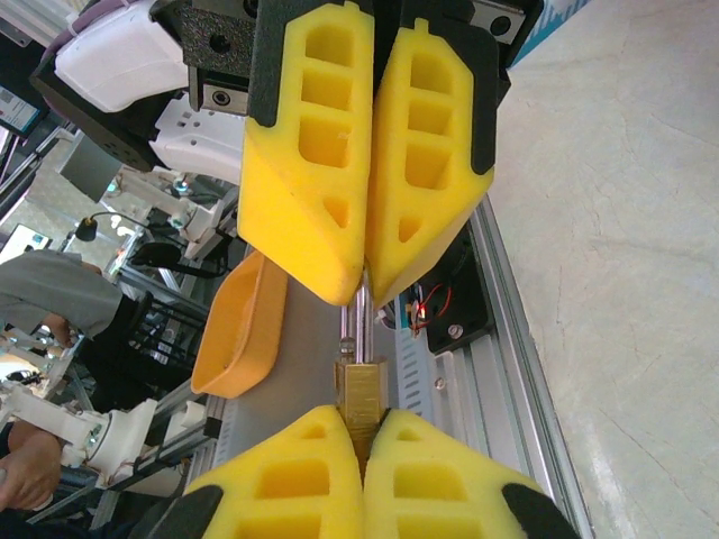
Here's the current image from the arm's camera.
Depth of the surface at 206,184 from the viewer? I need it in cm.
139.8 cm.
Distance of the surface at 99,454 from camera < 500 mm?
No.
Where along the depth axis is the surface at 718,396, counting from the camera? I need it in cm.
24.7 cm.
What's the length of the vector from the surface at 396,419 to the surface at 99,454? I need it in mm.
956 mm.
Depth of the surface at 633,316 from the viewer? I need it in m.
0.304 m.
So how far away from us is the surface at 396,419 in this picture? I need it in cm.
8.4 cm.
